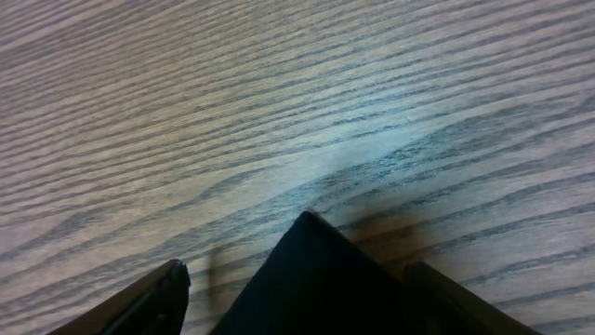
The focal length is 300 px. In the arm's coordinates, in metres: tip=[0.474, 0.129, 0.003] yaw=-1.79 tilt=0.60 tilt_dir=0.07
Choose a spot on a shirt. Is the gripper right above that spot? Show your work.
Shirt: at (311, 280)
Going straight down, the gripper lands at: (298, 272)
Gap right in the picture ≈ 0.005 m
Gap up in the picture ≈ -0.003 m
Picture right, in the arm's axes = (cos(yaw), sin(yaw)) = (cos(-1.79), sin(-1.79)) = (-0.217, -0.976)
Picture up, in the arm's axes = (-sin(yaw), cos(yaw)) = (0.976, -0.217)
Move = gap right * picture right + gap up * picture up = 0.005 * (-0.217, -0.976) + (-0.003) * (0.976, -0.217) = (-0.004, -0.004) m
Goal = tip + move = (0.474, 0.129) + (-0.004, -0.004) = (0.470, 0.125) m
Length of the move = sqrt((-0.004)^2 + (-0.004)^2) = 0.006 m
Lined up (within 0.02 m)? 0.006 < 0.02, so yes
